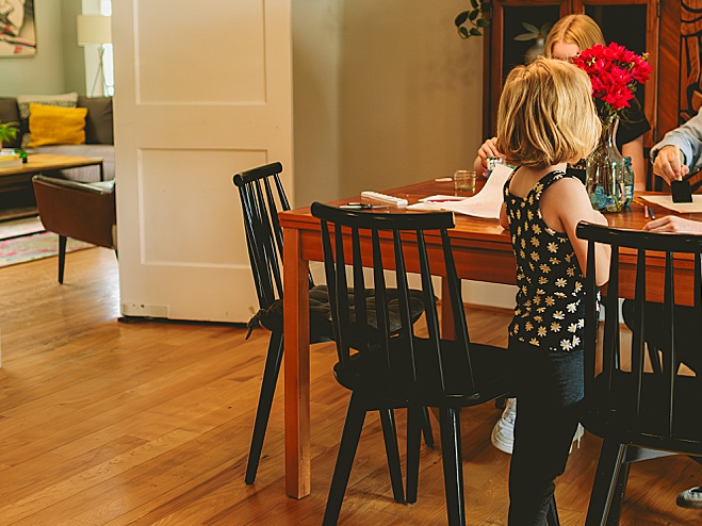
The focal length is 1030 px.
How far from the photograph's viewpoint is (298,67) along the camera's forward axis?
4966 mm

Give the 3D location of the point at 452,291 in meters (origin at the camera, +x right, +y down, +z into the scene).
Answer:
(0.23, 0.06, 2.34)

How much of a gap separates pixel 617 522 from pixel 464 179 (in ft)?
3.38

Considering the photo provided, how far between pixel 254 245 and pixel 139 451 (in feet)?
2.76

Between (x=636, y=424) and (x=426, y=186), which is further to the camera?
(x=426, y=186)

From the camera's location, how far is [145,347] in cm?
446

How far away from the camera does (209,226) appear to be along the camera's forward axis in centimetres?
474

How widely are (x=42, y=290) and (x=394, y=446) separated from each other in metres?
3.26

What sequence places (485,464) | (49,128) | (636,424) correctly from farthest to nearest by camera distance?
(49,128) → (485,464) → (636,424)

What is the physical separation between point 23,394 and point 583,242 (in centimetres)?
250

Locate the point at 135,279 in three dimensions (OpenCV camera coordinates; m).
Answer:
(-1.01, 0.07, 4.89)

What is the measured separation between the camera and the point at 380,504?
2912mm

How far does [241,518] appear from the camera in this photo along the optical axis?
9.27 ft

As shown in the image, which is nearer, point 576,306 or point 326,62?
point 576,306

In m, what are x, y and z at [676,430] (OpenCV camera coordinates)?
(0.65, 0.33, 2.06)

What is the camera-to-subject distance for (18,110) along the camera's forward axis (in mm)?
8991

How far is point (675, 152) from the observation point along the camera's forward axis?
3.03 metres

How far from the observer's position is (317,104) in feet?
16.8

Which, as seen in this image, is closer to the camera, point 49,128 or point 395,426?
point 395,426

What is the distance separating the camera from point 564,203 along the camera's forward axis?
2.07 m

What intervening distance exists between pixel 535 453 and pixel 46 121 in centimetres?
745

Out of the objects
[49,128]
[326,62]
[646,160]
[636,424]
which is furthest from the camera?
[49,128]

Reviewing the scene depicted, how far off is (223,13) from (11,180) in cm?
365
